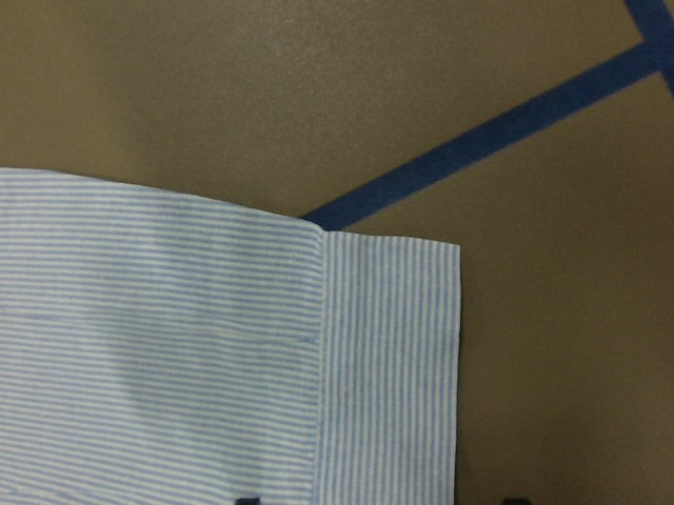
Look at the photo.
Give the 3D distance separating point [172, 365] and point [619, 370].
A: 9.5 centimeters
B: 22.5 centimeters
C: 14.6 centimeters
C

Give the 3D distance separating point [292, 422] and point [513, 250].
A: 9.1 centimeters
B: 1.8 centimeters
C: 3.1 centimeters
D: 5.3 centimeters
A

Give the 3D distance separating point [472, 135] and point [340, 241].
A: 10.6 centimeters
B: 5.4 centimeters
B

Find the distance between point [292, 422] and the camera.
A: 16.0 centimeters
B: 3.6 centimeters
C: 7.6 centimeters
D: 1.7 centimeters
A

